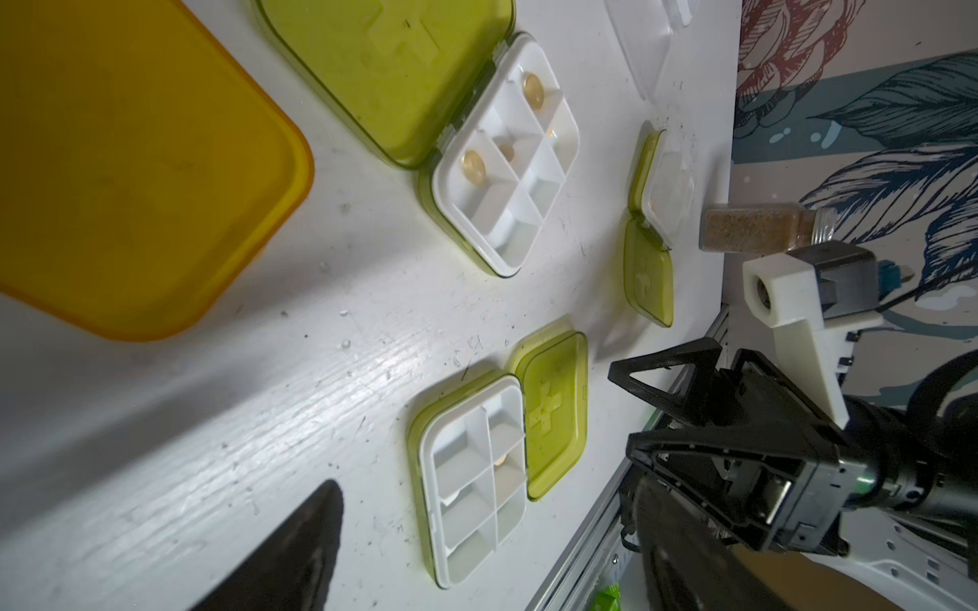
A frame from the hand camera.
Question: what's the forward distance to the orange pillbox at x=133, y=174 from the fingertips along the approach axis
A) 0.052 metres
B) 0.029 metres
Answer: B

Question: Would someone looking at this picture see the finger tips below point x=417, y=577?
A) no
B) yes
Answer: A

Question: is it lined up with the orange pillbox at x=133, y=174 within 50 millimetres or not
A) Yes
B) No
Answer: B

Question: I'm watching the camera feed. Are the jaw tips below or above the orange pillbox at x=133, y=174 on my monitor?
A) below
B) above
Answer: A

